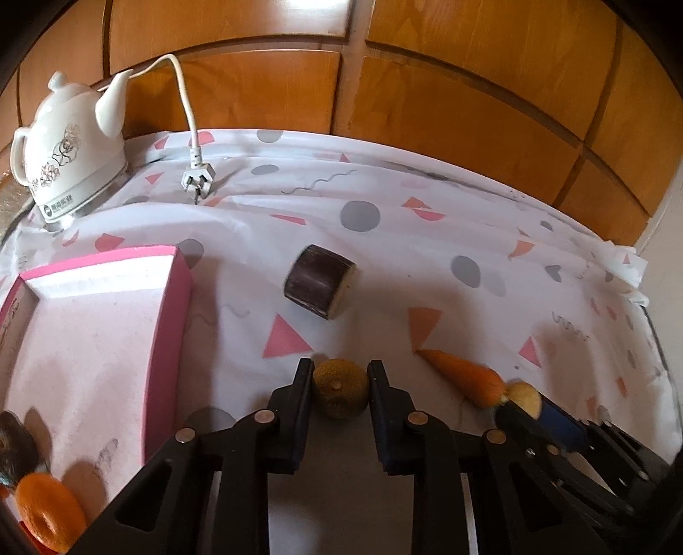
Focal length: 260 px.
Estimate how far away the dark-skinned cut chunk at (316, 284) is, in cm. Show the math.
True span ≈ 3.3 cm
Endpoints: (306, 309), (332, 252)
Span in pixels = sqrt((332 - 306)^2 + (309 - 252)^2) = 63 px
Distance from the camera = focal length * true span / span in pixels = 260 * 3.3 / 63 = 13.6 cm
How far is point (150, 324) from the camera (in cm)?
12.0
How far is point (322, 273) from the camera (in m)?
0.129
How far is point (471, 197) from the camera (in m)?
0.275
